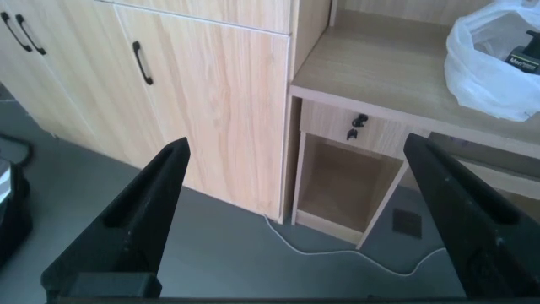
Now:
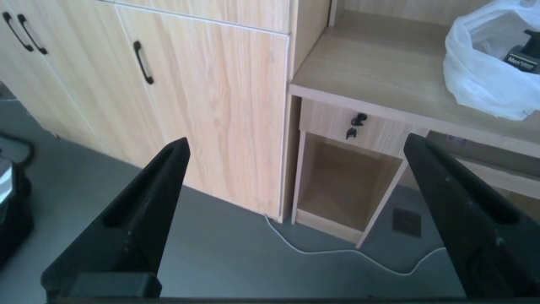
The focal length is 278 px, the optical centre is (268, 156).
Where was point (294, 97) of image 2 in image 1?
[294, 98]
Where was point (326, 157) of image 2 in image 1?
[327, 158]
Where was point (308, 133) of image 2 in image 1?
[308, 134]
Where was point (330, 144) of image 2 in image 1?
[330, 145]
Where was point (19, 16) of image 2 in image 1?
[17, 16]
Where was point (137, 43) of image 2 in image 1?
[136, 44]
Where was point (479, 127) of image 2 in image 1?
[481, 129]
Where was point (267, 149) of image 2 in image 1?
[268, 150]
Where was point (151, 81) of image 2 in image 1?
[150, 82]
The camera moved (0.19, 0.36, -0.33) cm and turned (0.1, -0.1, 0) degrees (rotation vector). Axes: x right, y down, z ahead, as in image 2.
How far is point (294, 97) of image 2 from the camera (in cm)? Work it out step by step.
Match in image 1: (294, 98)
Lens distortion: small
Corrected for the turn = (294, 98) rotated by (-0.1, 0.1, 0) degrees = (294, 98)
Disparity in y = 98 - 97 = 1 px, too small to triangulate
Estimated depth: about 62.7 cm
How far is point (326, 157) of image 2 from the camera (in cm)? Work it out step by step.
Match in image 1: (327, 158)
Lens distortion: small
Corrected for the turn = (327, 158) rotated by (-0.1, 0.1, 0) degrees = (328, 158)
Disparity in x = 328 - 326 = 2 px, too small to triangulate
Estimated depth: about 109.1 cm
